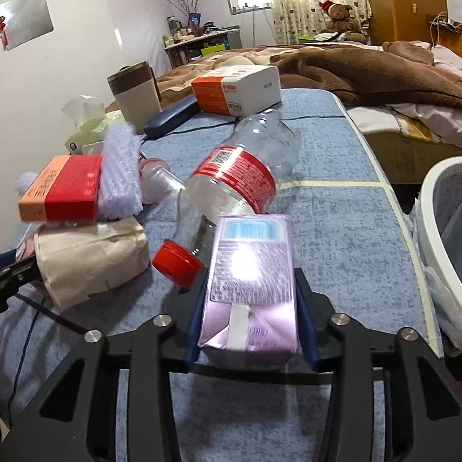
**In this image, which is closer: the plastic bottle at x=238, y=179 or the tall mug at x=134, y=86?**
Closer: the plastic bottle

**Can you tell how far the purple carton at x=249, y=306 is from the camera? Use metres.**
Somewhere near 0.085 m.

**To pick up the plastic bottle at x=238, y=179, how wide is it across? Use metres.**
Around 0.052 m, I'd say.

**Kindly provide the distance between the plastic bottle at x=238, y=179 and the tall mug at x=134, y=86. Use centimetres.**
Just about 34.9 cm.

